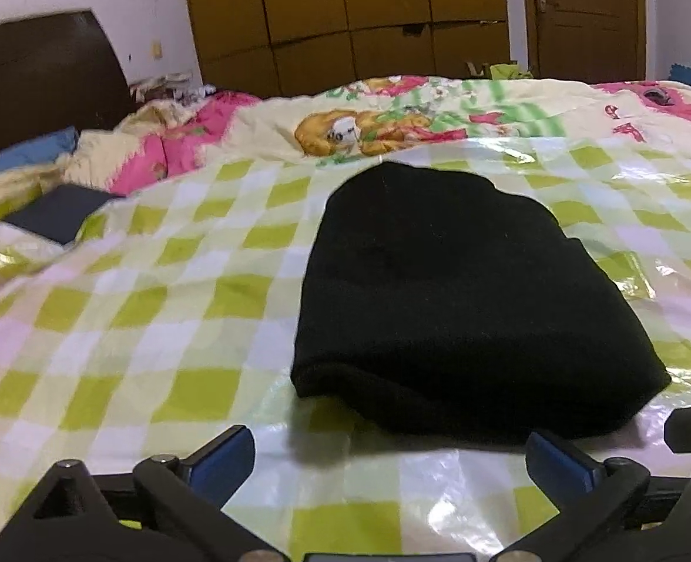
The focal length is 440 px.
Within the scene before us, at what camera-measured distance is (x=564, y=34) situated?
88.34 inches

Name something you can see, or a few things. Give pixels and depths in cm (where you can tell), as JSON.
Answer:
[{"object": "cartoon-print quilt", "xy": [403, 122], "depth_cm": 76.6}, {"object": "black pants", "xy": [456, 298], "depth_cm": 24.1}, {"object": "dark headboard", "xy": [4, 87]}, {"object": "green-checked plastic sheet", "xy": [151, 322], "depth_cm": 36.4}]

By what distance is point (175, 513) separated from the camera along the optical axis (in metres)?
0.070

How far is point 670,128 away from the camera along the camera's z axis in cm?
65.8

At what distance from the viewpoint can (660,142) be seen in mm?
596

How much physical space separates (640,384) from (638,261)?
0.627 ft

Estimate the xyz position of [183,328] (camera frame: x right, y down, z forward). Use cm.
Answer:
(-13.6, 3.7, 34.8)

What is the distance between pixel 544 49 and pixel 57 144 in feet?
8.909

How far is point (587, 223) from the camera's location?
1.258 feet

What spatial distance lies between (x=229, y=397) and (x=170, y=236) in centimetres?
31.5

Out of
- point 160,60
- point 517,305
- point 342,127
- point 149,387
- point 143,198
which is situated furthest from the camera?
point 160,60

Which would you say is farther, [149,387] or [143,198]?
[143,198]

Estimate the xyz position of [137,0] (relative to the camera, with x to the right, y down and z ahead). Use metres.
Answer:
(-0.968, -1.297, 1.522)

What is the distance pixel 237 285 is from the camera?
1.248 ft

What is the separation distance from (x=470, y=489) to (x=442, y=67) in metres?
2.294

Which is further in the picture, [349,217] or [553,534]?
[349,217]

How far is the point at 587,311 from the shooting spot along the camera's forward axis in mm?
210

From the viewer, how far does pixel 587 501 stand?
0.223 feet
